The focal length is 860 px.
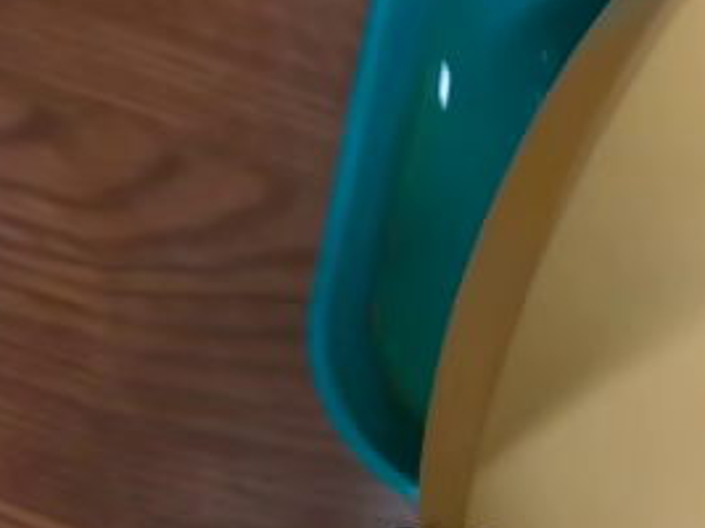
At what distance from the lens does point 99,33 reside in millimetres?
228

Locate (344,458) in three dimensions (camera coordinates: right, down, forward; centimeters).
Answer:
(-0.2, 5.3, 23.7)

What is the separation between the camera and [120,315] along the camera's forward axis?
0.245 m

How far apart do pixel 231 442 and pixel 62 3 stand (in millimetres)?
124

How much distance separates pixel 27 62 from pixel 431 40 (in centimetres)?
10.9

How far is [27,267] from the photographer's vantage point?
0.249 m

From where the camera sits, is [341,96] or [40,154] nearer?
[341,96]

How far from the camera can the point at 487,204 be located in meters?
0.208

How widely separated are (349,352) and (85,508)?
10.4cm

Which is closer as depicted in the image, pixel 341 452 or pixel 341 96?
pixel 341 96

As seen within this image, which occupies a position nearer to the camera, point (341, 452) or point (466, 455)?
point (466, 455)

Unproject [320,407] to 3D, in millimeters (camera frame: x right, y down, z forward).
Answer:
(-8, 39, 235)

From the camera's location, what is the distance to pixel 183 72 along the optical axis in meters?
0.224

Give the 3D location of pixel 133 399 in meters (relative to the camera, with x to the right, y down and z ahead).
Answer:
(-0.061, 0.039, 0.251)

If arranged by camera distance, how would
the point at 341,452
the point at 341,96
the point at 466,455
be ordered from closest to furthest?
the point at 466,455
the point at 341,96
the point at 341,452

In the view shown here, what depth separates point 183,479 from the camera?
0.252 meters

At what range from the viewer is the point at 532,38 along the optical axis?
196 millimetres

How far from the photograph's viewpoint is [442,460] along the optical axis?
0.089 metres

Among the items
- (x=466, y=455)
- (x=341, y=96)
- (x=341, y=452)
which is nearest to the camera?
(x=466, y=455)

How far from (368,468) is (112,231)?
95 mm

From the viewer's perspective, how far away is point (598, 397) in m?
0.098

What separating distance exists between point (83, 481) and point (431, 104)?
0.152 m

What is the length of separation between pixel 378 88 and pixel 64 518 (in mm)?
164
